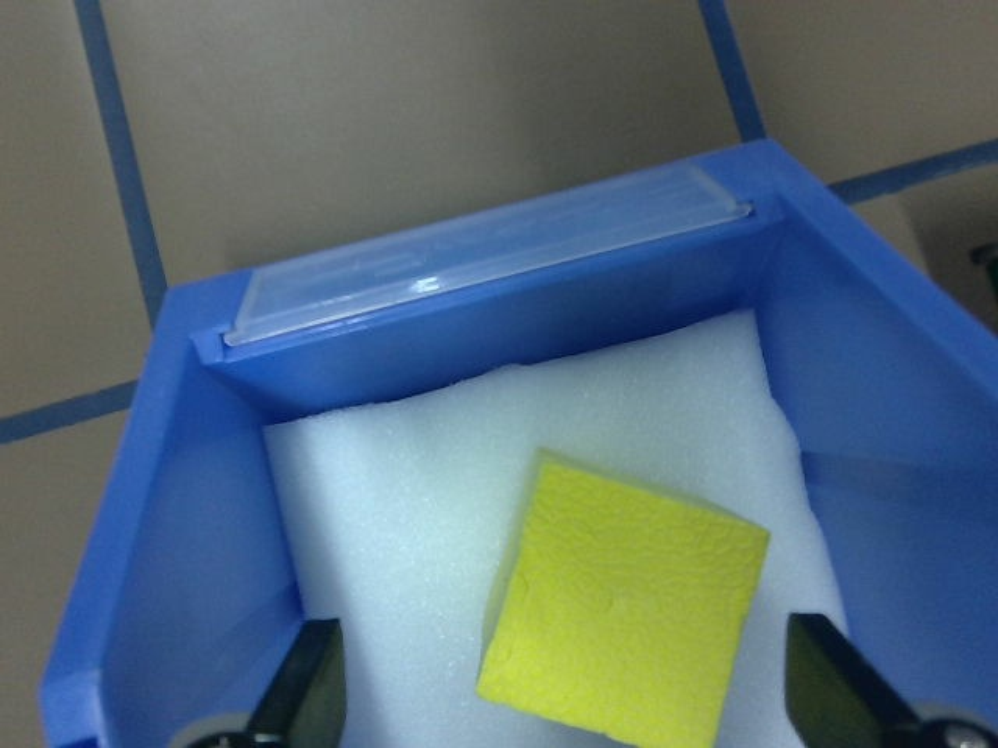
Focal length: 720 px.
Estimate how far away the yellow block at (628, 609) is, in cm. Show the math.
Actual span ≈ 6.0 cm
Edge pixels: (511, 577), (739, 641)
Span in the image = √((739 - 511)² + (641 - 577)²) = 237 px
Distance = focal length × actual span / span in the image = 720 × 6.0 / 237 = 18.2 cm
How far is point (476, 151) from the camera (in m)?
0.275
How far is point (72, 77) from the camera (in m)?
0.280
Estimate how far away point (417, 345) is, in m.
0.227
